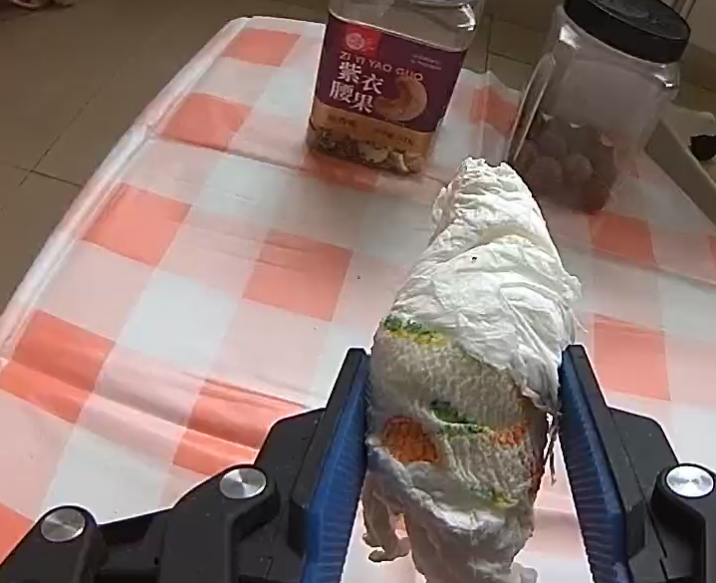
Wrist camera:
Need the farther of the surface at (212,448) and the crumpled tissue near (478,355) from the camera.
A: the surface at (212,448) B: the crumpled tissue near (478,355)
A
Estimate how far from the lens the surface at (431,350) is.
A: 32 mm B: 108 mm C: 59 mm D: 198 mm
B
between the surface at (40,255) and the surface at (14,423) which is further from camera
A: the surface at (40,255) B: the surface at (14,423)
A
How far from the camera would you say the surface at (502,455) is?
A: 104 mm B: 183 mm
A
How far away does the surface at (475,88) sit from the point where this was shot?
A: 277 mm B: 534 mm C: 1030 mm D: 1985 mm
B
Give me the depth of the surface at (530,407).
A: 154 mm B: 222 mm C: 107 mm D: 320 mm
C
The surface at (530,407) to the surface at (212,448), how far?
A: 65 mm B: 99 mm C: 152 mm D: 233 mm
D
